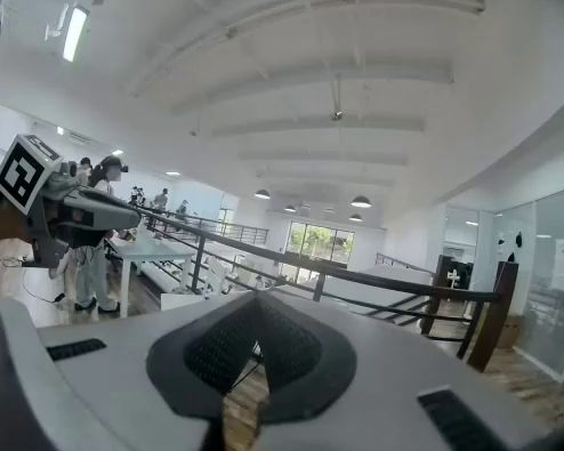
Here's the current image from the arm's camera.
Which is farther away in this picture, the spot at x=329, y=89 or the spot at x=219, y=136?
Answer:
the spot at x=219, y=136
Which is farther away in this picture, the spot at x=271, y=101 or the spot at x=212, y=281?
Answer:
the spot at x=271, y=101
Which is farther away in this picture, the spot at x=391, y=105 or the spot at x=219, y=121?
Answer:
the spot at x=219, y=121
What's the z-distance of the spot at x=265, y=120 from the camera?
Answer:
4.05 meters
